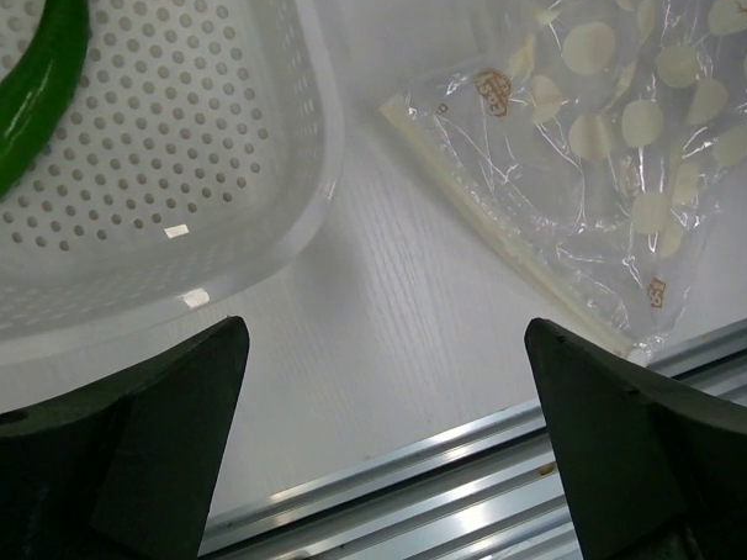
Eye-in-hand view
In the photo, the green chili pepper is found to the left of the gripper.
